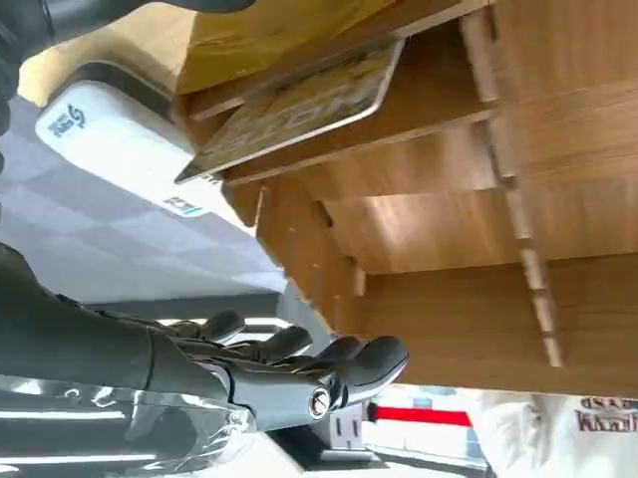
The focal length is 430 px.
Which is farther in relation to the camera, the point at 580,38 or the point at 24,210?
the point at 24,210

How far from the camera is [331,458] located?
119.2 cm

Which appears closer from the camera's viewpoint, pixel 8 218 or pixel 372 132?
pixel 372 132

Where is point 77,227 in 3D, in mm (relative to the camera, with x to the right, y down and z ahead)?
(-1488, -71, 2549)

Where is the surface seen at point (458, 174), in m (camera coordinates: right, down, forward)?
(0.051, -0.024, 0.164)

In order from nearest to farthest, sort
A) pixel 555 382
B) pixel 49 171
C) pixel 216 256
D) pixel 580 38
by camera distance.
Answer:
pixel 580 38, pixel 555 382, pixel 49 171, pixel 216 256

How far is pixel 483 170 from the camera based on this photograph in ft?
0.513

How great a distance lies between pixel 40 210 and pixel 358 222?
2.681 m

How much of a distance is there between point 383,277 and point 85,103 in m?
0.187

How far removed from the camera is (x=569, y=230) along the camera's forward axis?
193mm

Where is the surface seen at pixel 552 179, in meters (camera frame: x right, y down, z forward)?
(0.085, -0.022, 0.163)

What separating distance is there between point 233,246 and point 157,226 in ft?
1.561

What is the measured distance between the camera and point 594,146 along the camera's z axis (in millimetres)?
149

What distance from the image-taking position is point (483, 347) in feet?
0.685

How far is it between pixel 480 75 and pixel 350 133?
0.140ft

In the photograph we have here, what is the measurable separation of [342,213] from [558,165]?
102 millimetres

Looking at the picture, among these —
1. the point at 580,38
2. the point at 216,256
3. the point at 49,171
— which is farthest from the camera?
the point at 216,256

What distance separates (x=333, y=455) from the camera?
1203 millimetres

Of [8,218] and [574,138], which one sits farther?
[8,218]

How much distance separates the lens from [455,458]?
3.490m

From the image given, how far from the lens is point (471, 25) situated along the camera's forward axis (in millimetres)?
106

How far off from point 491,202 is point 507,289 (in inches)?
1.86

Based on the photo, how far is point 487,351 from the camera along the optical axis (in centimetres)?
20.7
